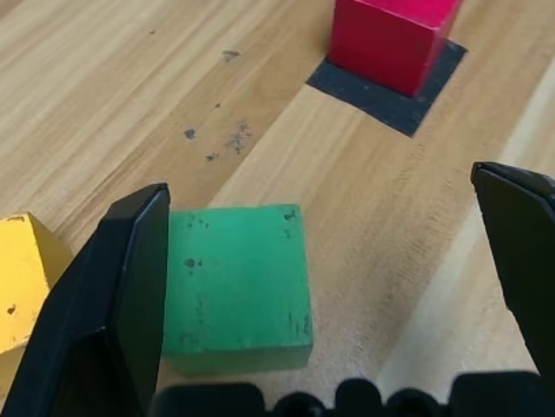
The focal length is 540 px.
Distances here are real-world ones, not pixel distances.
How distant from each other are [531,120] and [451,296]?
83mm

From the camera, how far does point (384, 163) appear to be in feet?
0.684

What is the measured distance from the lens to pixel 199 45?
232 millimetres

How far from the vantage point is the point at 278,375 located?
0.576ft

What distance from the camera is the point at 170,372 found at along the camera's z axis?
0.171 meters

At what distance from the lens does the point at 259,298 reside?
148 millimetres

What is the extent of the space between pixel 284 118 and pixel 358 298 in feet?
0.253

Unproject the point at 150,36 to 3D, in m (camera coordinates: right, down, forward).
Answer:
(-0.057, -0.077, 0.235)

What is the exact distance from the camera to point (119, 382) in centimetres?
8.3

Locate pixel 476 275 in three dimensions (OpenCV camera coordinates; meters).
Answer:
(0.068, 0.023, 0.190)

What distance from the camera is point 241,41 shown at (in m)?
0.234

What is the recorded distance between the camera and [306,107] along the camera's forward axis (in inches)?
8.62

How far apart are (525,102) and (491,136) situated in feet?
0.077

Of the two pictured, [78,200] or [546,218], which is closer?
[546,218]

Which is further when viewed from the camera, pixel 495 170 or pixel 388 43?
pixel 388 43

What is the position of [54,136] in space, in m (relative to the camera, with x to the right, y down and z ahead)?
(-0.090, -0.029, 0.213)

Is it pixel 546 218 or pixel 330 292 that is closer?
pixel 546 218

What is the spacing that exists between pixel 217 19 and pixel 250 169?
0.258 ft

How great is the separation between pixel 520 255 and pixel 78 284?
3.19 inches

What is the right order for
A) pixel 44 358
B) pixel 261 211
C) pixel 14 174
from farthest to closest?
pixel 14 174, pixel 261 211, pixel 44 358

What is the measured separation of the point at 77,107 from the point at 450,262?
157 millimetres

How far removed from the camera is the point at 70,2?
0.243 meters

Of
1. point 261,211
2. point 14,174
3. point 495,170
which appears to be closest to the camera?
point 495,170
